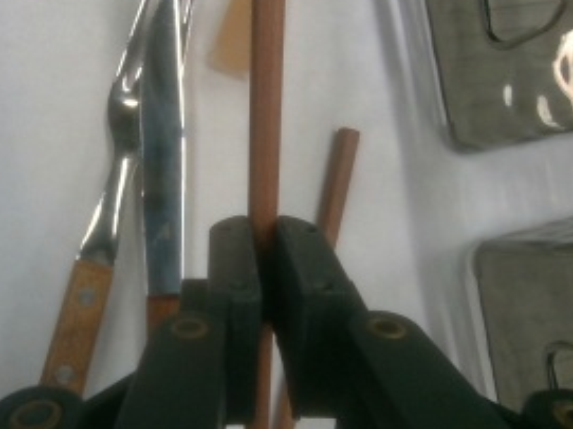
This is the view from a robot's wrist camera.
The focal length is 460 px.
Which is at a greater distance from the camera, the spot at pixel column 316, row 138 or the spot at pixel column 30, row 45?
the spot at pixel column 316, row 138
camera to the spot at pixel column 7, row 383 distance pls
No need to be exact.
15 centimetres
From the camera's point of view, which is nearer: the spot at pixel column 521, row 332 or the spot at pixel column 94, row 296?
the spot at pixel column 94, row 296
Given the spot at pixel column 571, row 356 and the spot at pixel column 430, row 334, return the one farther from the camera.
the spot at pixel column 430, row 334
